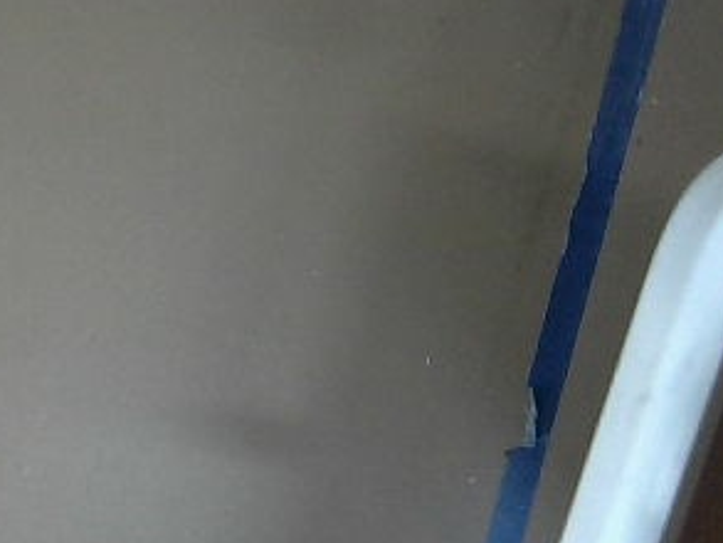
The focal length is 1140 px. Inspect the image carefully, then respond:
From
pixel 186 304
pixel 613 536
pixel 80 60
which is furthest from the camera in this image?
pixel 186 304

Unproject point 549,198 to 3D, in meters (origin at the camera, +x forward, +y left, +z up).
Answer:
(0.283, -0.045, 0.018)

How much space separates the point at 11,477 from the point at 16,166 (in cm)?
7.7

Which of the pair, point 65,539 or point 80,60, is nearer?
point 80,60

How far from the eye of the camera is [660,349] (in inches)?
5.60

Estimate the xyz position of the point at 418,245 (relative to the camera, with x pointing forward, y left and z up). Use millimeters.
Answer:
(279, -14, 6)

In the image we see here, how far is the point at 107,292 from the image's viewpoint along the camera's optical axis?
0.869ft

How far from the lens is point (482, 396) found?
294 millimetres

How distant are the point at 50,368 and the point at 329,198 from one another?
0.078 meters

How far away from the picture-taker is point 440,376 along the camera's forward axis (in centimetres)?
29.0

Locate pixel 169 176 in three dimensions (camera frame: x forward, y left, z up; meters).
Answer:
(0.261, 0.045, 0.022)

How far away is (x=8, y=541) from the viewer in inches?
10.89

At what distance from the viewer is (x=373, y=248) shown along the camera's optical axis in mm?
277

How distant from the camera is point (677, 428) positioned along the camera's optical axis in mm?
143

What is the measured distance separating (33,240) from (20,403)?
40mm

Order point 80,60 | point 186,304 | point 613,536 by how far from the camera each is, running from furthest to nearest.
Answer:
point 186,304, point 80,60, point 613,536

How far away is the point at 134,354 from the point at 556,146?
0.113 metres

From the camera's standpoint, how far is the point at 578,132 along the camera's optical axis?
28.0 cm

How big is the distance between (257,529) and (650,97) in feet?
0.473

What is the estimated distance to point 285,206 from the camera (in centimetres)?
26.9

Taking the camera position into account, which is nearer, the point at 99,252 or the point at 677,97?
the point at 99,252

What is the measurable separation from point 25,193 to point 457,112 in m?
0.103

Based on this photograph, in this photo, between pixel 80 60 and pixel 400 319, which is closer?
pixel 80 60
